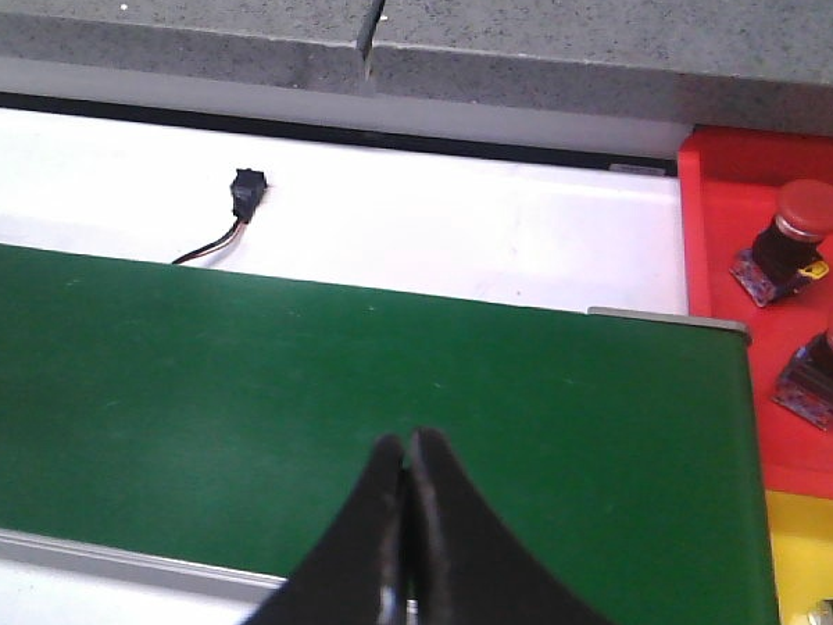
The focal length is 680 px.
Question: Would the gripper still be short of the yellow tray at (810, 525) after advancing 10 cm in the direction it points? True or false?
Answer: true

Question: If the hand keeps moving straight where it points, how far until the fingertips are level with the red tray at (732, 170)?
Answer: 37.5 cm

Question: Estimate the sideways and vertical offset of the yellow tray at (810, 525) from the gripper's line of sight.
Answer: 19.7 cm to the right and 15.2 cm down

Question: Give the lateral move that would center the gripper on the red tray at (732, 170).
Answer: 21.9 cm to the right

